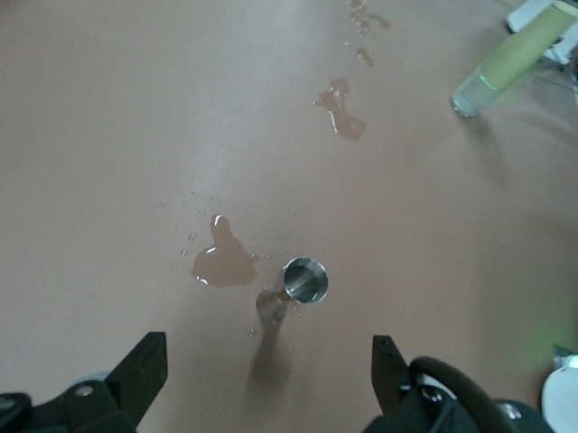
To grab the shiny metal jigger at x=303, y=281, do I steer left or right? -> Right, judging by the image.
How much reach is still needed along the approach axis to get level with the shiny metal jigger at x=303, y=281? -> Estimated 199 mm.
